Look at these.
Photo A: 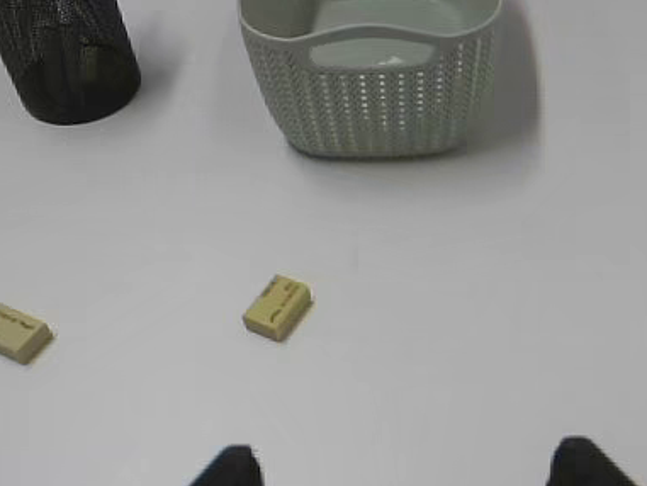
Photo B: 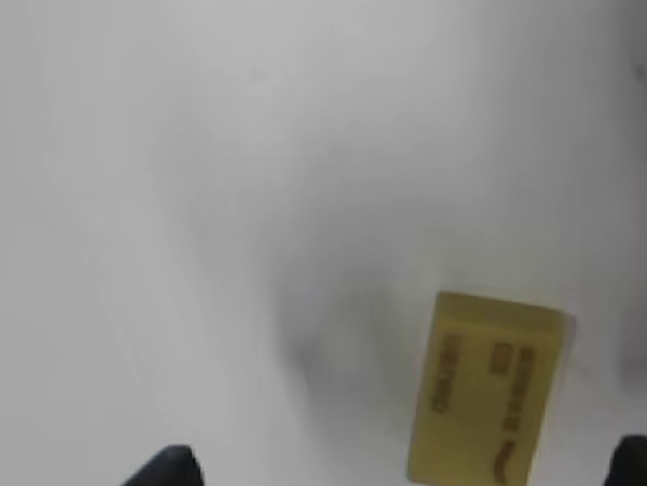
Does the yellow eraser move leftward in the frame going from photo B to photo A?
yes
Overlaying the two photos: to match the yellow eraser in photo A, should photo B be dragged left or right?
left
